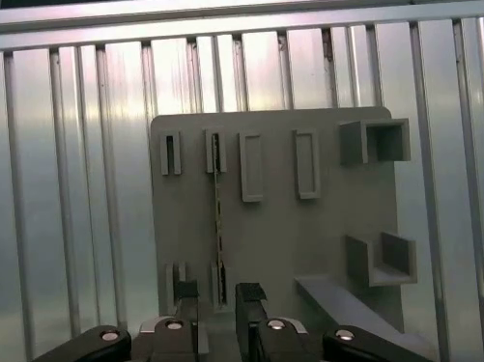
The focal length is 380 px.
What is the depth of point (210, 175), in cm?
32.2
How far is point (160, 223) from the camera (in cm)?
32.2
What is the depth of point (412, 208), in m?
0.332
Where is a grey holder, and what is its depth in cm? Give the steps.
Pixel: (396, 268)
Edge pixels: (345, 261), (415, 257)
Span in pixels = sqrt((415 - 345)^2 + (261 - 257)^2) = 70 px
Physical span: about 5.2 cm
Depth = focal length * physical span / span in pixels = 380 * 5.2 / 70 = 28.2 cm
